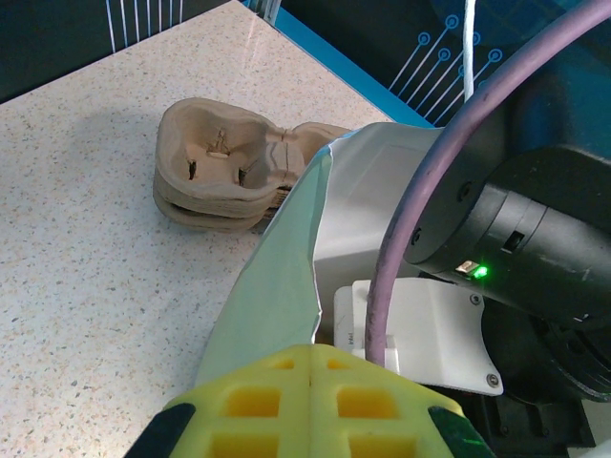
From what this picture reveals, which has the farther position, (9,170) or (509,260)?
(9,170)

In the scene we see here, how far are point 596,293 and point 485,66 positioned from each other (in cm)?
50.0

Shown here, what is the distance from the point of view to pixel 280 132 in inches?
13.80

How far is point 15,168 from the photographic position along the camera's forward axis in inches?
13.53

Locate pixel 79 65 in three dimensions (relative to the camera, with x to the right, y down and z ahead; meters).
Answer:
(-0.256, -0.185, 0.417)

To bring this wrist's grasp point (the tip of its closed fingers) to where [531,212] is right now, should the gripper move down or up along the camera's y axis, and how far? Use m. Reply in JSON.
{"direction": "up", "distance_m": 0.038}

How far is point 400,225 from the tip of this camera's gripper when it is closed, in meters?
0.04

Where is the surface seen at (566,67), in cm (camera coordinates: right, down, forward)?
(6.7, -4.1, 9.4)

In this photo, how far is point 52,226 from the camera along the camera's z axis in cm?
33.1

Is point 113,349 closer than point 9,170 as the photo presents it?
Yes

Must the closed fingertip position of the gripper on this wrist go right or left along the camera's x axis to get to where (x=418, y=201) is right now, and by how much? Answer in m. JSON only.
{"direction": "right", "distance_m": 0.029}

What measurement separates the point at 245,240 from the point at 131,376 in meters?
0.16

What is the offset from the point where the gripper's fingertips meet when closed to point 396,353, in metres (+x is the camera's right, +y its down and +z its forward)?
(0.038, 0.020, 0.068)

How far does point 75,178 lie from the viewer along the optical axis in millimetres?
358

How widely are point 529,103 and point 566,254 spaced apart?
40 mm

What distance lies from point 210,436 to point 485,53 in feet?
1.88

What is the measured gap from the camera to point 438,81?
0.55 meters

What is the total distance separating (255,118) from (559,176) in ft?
0.96

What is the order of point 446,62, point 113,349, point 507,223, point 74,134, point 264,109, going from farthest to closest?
1. point 446,62
2. point 264,109
3. point 74,134
4. point 113,349
5. point 507,223

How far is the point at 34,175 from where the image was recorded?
34.7cm

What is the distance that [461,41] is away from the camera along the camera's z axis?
50.1 centimetres

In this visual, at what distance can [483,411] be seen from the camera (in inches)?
6.68

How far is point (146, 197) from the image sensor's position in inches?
14.69

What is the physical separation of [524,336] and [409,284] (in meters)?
0.05

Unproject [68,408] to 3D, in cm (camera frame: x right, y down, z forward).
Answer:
(-17.8, 13.5, 27.6)

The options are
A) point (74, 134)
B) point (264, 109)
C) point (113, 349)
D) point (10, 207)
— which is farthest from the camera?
point (264, 109)

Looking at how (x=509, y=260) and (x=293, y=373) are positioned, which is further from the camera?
(x=509, y=260)
